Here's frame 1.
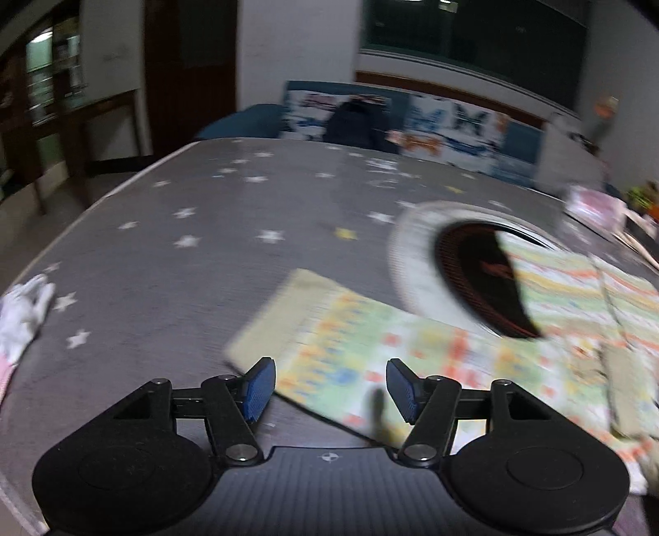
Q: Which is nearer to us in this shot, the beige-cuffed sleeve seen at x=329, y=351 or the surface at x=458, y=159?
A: the beige-cuffed sleeve seen at x=329, y=351
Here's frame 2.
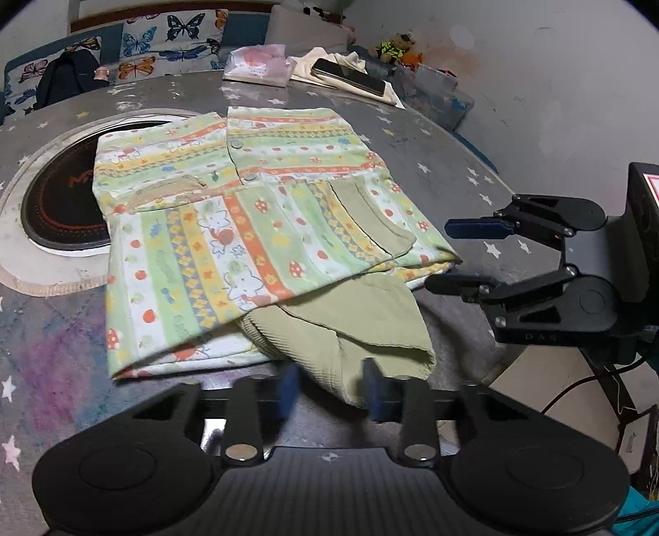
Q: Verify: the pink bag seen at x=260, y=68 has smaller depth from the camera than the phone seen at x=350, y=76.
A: yes
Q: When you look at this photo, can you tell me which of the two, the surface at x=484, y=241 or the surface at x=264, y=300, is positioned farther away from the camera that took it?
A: the surface at x=484, y=241
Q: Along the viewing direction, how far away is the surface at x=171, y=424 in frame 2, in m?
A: 0.064 meters
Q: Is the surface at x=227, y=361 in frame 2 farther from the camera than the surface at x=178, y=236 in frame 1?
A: no
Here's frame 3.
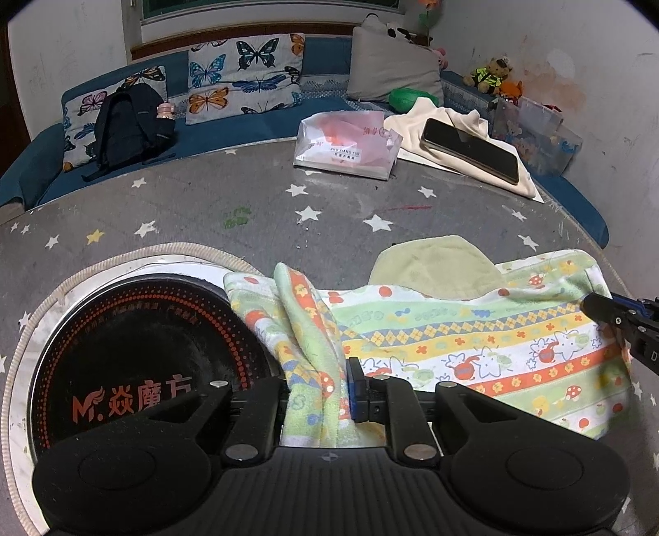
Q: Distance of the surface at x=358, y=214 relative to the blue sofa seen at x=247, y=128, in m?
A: 1.130 meters
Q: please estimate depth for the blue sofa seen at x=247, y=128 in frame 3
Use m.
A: 1.165 meters
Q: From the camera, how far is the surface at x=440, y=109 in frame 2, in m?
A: 1.345 meters
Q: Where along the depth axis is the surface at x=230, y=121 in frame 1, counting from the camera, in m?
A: 1.203 meters
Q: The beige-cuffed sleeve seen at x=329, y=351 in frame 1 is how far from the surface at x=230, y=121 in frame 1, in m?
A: 1.376 meters
